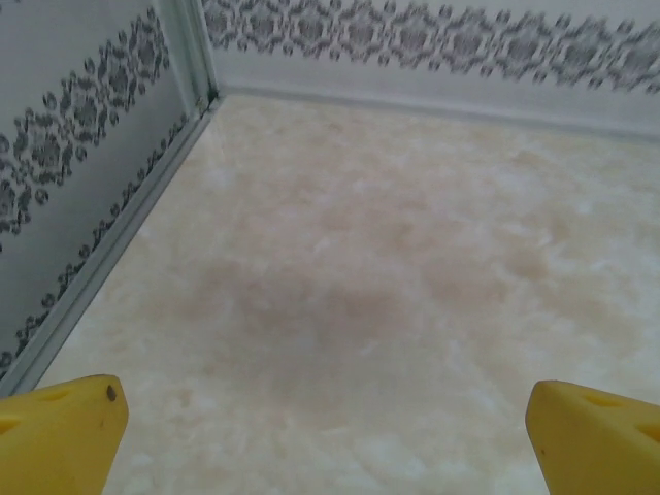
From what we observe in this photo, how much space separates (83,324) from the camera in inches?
12.60

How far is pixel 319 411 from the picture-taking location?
27.6 centimetres

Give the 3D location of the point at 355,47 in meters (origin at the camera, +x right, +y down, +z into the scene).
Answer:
(0.038, -0.240, 0.478)

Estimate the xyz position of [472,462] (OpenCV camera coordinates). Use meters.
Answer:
(0.095, 0.134, 0.255)

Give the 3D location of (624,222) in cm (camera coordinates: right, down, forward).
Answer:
(28.3, -2.7, 37.6)

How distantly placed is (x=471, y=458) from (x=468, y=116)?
38.0 centimetres

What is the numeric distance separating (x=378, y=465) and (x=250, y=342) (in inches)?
4.89

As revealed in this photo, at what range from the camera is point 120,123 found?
16.81 inches

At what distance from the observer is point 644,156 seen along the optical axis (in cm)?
43.4

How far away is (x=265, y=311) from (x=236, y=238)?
8.4 cm

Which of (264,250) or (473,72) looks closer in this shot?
(264,250)

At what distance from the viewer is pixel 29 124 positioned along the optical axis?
324mm

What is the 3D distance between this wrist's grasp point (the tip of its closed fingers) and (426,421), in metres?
0.206

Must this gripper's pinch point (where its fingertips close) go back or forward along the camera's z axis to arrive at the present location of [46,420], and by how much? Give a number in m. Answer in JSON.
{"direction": "back", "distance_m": 0.024}

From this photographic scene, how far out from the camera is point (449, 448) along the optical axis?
0.854 feet

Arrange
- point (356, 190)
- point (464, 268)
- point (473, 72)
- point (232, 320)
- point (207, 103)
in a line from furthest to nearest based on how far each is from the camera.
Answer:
point (207, 103), point (473, 72), point (356, 190), point (464, 268), point (232, 320)

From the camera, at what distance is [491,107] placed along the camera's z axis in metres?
0.488

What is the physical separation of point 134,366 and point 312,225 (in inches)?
7.43

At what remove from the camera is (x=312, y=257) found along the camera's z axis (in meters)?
0.357

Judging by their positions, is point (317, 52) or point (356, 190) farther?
point (317, 52)

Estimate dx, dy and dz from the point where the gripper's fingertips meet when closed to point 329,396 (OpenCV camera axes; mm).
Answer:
(4, 67, 189)

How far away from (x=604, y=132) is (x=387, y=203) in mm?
284

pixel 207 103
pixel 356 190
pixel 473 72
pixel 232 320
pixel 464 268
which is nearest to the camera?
pixel 232 320

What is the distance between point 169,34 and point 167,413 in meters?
0.426

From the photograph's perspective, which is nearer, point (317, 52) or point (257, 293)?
point (257, 293)

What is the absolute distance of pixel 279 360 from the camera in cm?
29.9

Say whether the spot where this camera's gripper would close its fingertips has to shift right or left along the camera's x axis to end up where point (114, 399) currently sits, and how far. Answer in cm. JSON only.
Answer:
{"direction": "left", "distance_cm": 4.8}
